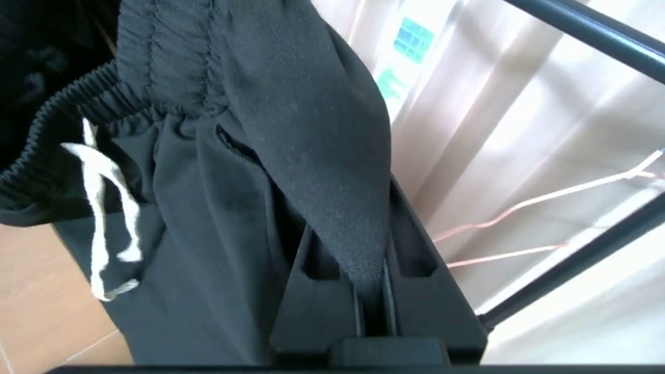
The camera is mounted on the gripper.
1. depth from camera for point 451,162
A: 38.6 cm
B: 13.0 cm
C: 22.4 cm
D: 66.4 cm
D
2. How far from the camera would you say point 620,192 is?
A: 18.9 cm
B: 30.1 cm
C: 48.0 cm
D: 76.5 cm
C
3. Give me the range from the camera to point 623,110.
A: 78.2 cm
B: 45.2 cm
B
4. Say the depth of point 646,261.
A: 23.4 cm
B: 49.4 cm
B
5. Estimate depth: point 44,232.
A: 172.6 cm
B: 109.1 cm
B
